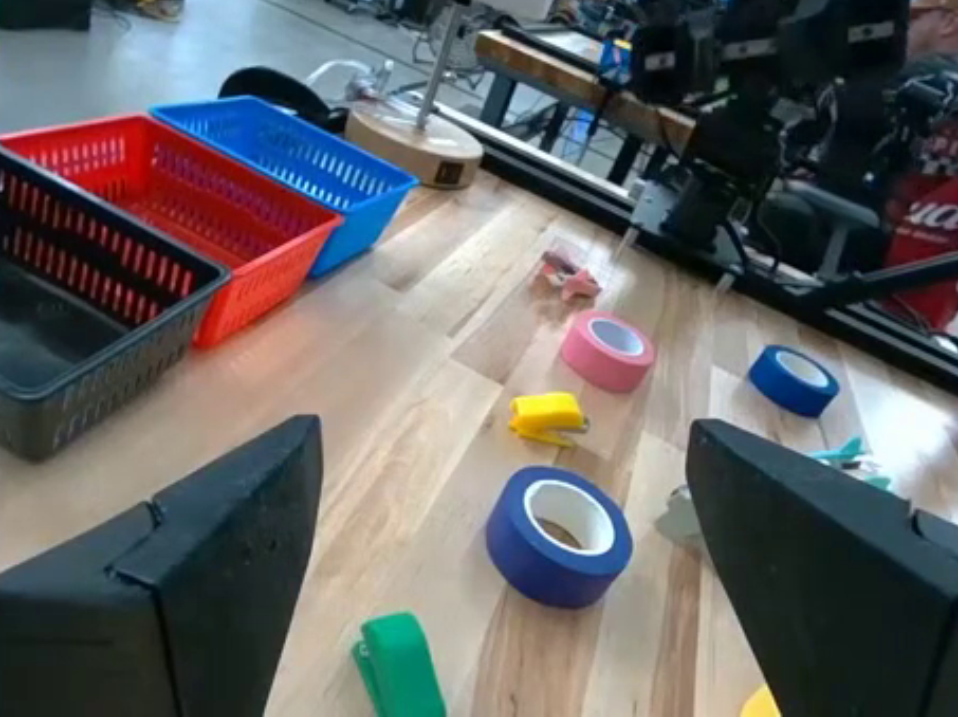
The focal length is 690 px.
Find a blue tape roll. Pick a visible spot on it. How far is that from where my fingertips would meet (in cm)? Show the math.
Where the fingertips would meet: pixel (510, 462), depth ≈ 11.0 cm
Blue tape roll: pixel (557, 572), depth ≈ 28.5 cm
Forward = object depth - fingertip depth = 28.5 - 11.0 = 17.5 cm
Right of the fingertips ≈ 3.6 cm
Down from the fingertips ≈ 7.6 cm
Distance = sqrt(forward^2 + right^2 + down^2) = sqrt(17.5^2 + 3.6^2 + 7.6^2) = 19.4 cm
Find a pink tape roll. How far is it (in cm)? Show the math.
Location: (608, 350)
Opposite edges: (568, 332), (645, 371)
Span in the image = sqrt((645 - 568)^2 + (371 - 332)^2) = 86 px
Real span ≈ 5.8 cm
Distance = focal length * real span / span in the image = 690 * 5.8 / 86 = 46.5 cm
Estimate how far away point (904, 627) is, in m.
0.063
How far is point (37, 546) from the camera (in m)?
0.239
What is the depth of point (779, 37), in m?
0.469
